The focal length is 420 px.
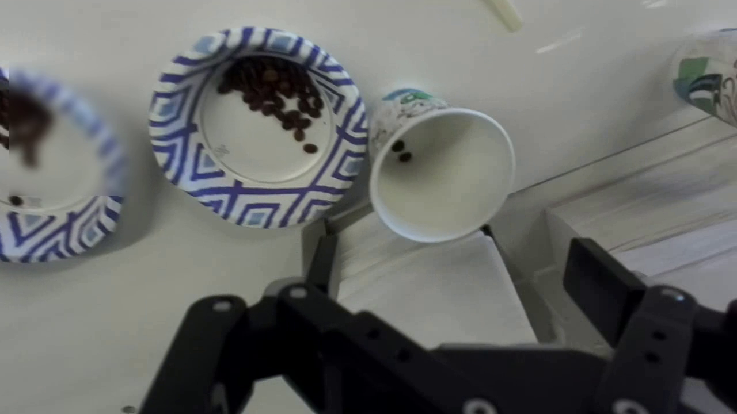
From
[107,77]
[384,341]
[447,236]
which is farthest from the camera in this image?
[107,77]

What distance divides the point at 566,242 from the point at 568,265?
0.261 metres

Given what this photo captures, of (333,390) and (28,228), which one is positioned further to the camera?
(28,228)

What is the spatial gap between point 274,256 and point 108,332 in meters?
0.179

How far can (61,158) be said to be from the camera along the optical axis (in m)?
0.316

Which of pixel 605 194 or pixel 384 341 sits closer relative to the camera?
pixel 384 341

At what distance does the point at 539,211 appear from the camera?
16.33 inches

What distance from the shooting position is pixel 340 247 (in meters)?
0.358

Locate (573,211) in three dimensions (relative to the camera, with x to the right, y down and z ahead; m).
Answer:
(0.188, 0.003, 0.393)

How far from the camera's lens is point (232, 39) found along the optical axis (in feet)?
0.871

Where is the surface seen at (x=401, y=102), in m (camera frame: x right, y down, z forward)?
(0.020, -0.072, 0.286)

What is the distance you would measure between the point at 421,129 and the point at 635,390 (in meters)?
0.290

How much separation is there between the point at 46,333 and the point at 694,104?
61.2 cm

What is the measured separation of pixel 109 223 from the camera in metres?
0.315

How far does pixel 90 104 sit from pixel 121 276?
0.156 m

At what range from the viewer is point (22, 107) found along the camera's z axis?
294mm

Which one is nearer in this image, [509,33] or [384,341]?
[384,341]

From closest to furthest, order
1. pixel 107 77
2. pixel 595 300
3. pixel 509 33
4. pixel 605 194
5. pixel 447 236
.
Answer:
pixel 595 300
pixel 447 236
pixel 107 77
pixel 509 33
pixel 605 194

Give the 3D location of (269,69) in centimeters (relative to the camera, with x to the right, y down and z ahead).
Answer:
(-7.3, -9.9, 30.3)

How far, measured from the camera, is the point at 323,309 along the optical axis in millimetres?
106

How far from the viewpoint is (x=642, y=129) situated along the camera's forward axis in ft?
1.284

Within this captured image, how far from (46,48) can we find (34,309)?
23.8cm

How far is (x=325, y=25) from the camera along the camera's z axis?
30.4 centimetres
